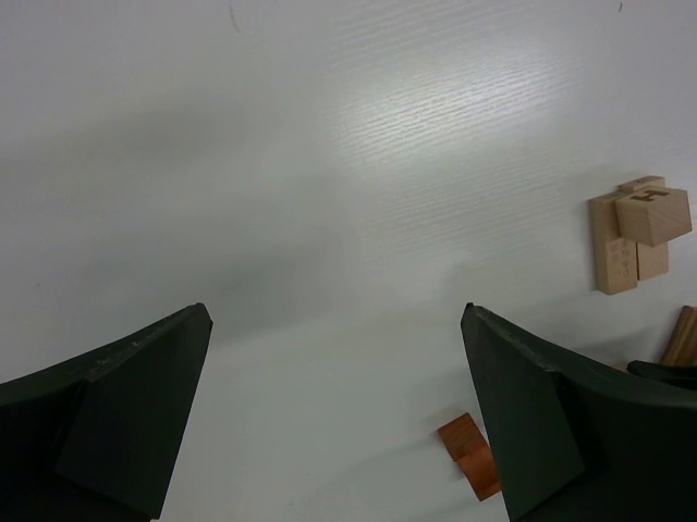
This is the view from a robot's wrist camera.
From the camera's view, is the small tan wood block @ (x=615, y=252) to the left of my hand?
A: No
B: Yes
A
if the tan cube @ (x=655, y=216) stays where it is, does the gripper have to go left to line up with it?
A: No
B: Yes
A
